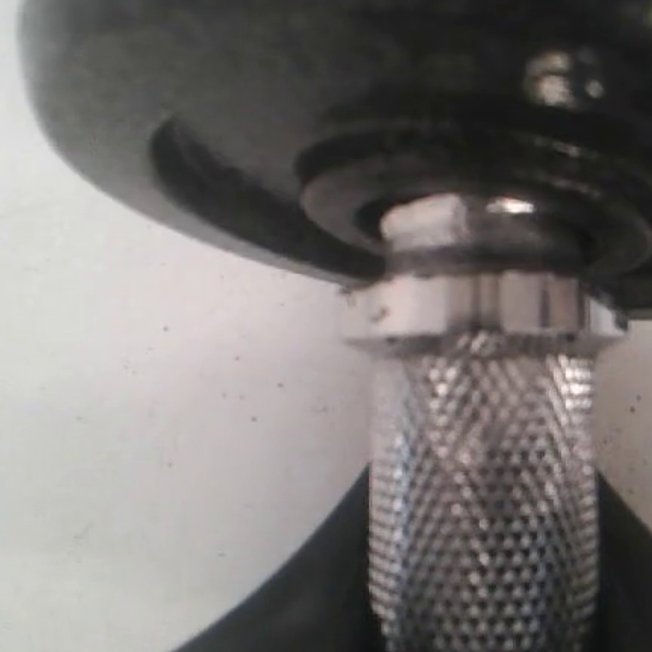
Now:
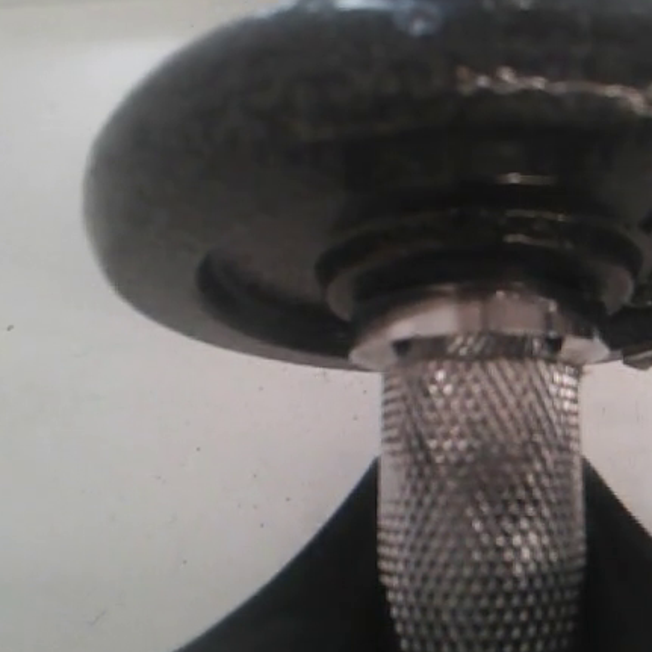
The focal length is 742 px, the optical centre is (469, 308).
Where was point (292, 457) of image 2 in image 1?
[261, 294]
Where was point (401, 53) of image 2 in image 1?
out of view
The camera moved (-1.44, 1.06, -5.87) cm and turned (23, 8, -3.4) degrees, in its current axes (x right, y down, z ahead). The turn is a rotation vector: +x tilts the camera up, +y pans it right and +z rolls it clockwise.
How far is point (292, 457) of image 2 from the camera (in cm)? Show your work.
Same point in image 1: (261, 294)
Lens distortion: small
Corrected for the turn = (261, 294) rotated by (-23, -8, 3.4) degrees = (113, 597)
Parallax in x = 113 - 292 = -179 px
Pixels from centre = 113 - 469 = -356 px
Depth = (focal length * move right - pixels from centre * move ahead) / parallax = (742 * (-1.44) - (-356) * (-5.87)) / (-179) = (-1068.48 - 2089.72) / (-179) = -3158.2 / (-179) = 17.6 cm
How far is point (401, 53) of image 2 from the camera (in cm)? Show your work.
Same point in image 1: out of view, so can't triangulate
Depth ~ 6.0 cm
